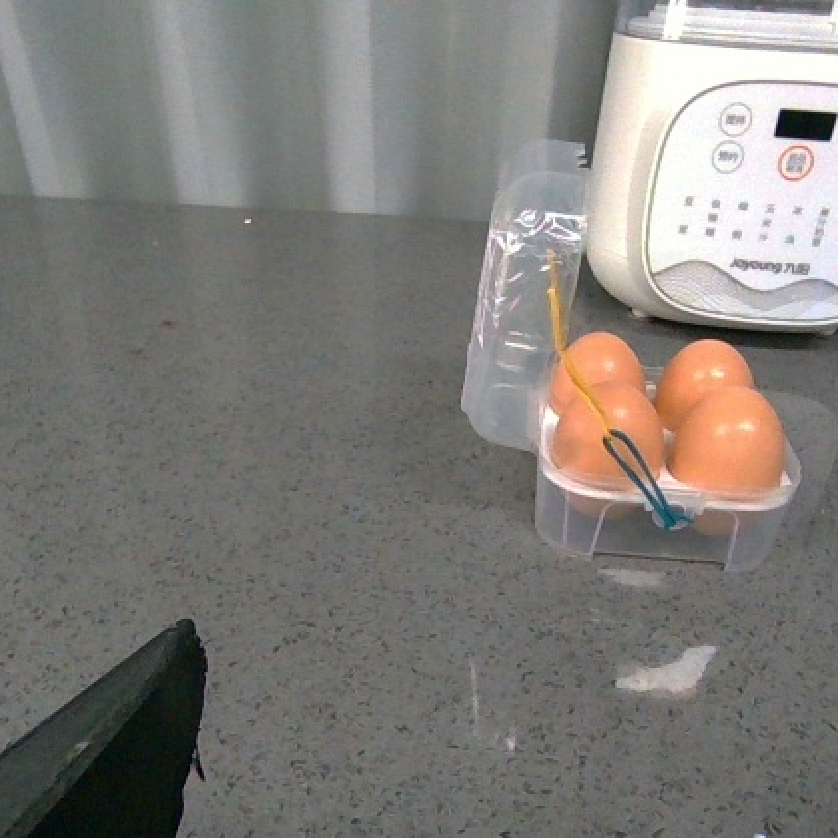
Would nudging the camera leftward bring the white kitchen appliance @ [773, 126] closer to the middle of the view? no
Turning the photo upside down by spinning it 180 degrees, on which side would the brown egg @ [707, 366] appear, right or left? left
In the camera image, does the white kitchen appliance @ [773, 126] fail to be on the gripper's right? no
Taking the top-left corner as the origin, which would have the maximum y pixel coordinate, the brown egg @ [707, 366] or the white kitchen appliance @ [773, 126]? the brown egg
Which vertical edge of the picture, right or left, is nearest to the brown egg @ [707, 366]? right
